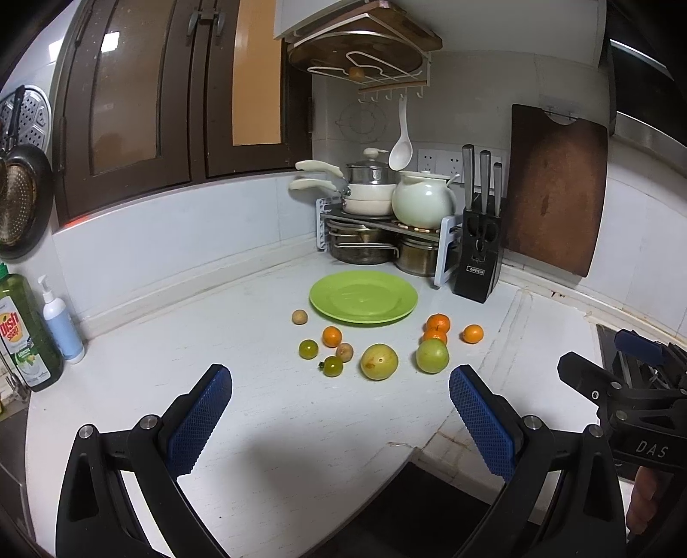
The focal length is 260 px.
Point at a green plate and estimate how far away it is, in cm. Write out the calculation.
Pixel: (354, 297)
Opposite edges: (309, 297), (417, 297)
Size in pixels = 417 - 309 = 108 px
Real size ≈ 21.9 cm
Depth = focal length · real size / size in pixels = 260 · 21.9 / 108 = 52.7 cm
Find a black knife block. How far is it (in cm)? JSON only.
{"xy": [478, 272], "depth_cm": 52.3}
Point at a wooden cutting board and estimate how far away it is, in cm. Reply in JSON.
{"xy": [559, 216], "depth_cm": 45.5}
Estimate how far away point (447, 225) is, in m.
0.51
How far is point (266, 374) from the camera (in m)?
0.36
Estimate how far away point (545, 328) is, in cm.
43.6
